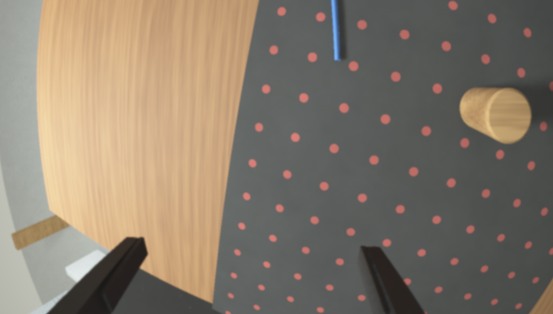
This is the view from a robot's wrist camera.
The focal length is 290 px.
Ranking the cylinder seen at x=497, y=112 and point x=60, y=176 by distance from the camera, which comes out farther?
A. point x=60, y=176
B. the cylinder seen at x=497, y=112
A
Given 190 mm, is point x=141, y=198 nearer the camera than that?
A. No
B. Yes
A
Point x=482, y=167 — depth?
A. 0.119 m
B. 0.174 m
B
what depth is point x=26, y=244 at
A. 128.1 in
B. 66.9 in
B
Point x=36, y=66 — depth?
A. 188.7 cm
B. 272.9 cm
A
